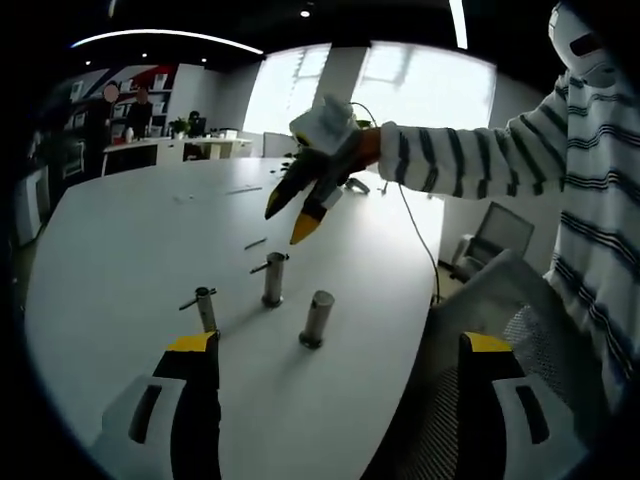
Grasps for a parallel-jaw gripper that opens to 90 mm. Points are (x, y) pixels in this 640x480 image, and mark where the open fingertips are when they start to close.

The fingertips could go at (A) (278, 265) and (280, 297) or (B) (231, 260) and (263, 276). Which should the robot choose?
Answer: A

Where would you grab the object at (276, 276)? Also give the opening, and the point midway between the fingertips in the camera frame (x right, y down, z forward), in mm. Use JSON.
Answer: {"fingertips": [[252, 275], [289, 290]], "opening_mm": 48, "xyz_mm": [-70, 42, 223]}

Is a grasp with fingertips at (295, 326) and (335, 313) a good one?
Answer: Yes

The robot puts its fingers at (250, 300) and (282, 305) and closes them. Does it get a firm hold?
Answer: No

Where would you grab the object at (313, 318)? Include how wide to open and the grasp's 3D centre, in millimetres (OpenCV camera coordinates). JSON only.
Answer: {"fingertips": [[297, 314], [338, 325]], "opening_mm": 41, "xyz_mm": [-16, 73, 195]}

